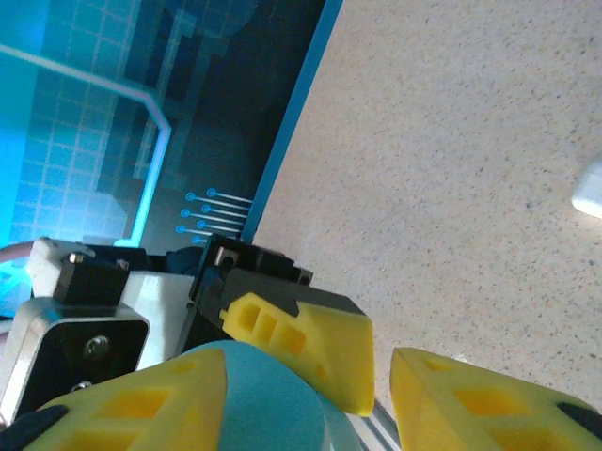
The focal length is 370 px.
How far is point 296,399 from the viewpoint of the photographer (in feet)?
0.31

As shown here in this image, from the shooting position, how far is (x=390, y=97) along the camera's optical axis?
514 millimetres

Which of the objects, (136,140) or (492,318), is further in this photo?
(136,140)

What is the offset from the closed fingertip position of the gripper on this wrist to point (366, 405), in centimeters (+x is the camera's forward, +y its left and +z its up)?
(2.2, -1.9, -2.1)

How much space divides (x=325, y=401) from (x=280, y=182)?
0.62m

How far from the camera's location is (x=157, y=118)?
65.4cm

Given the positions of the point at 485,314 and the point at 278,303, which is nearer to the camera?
the point at 278,303

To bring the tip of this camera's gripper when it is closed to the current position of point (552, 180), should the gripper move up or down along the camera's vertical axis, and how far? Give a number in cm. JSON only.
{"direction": "up", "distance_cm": 7.9}

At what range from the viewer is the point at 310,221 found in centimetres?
61.7

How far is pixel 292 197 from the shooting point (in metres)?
0.67

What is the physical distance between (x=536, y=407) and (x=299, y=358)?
0.248 ft

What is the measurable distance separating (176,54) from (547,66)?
1.795 ft

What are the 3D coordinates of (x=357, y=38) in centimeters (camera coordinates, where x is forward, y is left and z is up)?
(59.3, -9.0, 30.9)

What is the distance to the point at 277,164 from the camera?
745mm

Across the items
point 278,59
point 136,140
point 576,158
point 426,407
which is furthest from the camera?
point 278,59

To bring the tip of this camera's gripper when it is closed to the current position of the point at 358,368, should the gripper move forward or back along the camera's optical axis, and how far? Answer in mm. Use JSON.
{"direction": "forward", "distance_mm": 29}

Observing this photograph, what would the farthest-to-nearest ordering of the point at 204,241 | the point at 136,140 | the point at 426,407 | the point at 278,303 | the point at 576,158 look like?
the point at 204,241 → the point at 136,140 → the point at 576,158 → the point at 278,303 → the point at 426,407

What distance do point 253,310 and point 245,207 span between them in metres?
0.68

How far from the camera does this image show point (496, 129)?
38.3cm

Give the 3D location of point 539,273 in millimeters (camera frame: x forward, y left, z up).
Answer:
(329, -214, -40)

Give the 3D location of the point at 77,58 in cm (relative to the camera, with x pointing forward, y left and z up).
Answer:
(56.2, 34.7, 26.4)

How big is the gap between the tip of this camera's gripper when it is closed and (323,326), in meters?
0.03

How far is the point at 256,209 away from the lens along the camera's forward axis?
0.80 meters

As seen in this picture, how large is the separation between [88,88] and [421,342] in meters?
0.62

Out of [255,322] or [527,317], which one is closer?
[255,322]

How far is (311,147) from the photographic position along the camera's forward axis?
2.129 ft
